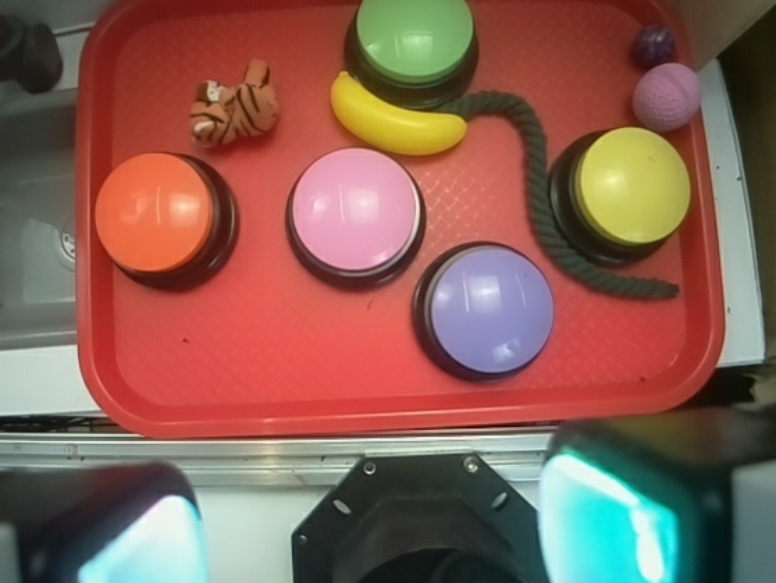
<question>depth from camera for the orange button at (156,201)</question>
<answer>Close to 26.3 centimeters.</answer>
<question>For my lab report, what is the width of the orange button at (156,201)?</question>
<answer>It's about 7.2 centimeters across.</answer>
